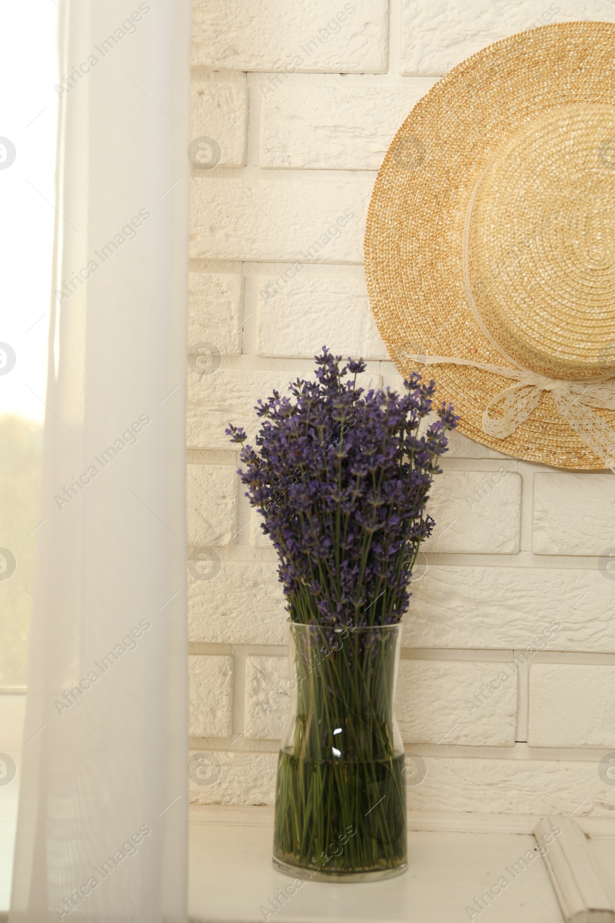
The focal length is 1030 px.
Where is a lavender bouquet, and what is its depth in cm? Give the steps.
Pixel: (345, 603)
Edge pixels: (341, 872), (348, 359)
Size in pixels = sqrt((348 - 341)^2 + (872 - 359)^2) = 513 px
Real size ≈ 39.9 cm
Depth = focal length * real size / size in pixels = 1030 * 39.9 / 513 = 80.1 cm
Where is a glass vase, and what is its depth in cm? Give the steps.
Pixel: (341, 757)
Edge pixels: (339, 879), (347, 628)
Size in pixels = sqrt((347 - 339)^2 + (879 - 628)^2) = 251 px
Real size ≈ 19.6 cm
Depth = focal length * real size / size in pixels = 1030 * 19.6 / 251 = 80.4 cm
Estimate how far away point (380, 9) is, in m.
0.96
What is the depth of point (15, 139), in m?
0.78
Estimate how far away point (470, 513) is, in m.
0.96
